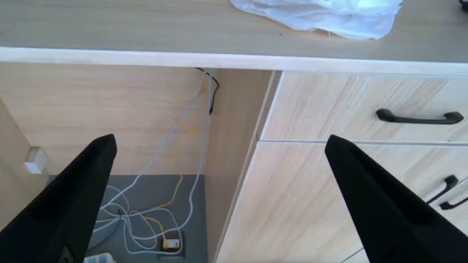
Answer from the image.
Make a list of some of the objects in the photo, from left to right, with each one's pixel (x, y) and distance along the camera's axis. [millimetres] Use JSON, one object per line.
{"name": "white wall socket box", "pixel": [36, 160], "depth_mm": 1055}
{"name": "wooden drawer cabinet", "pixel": [305, 106], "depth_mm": 382}

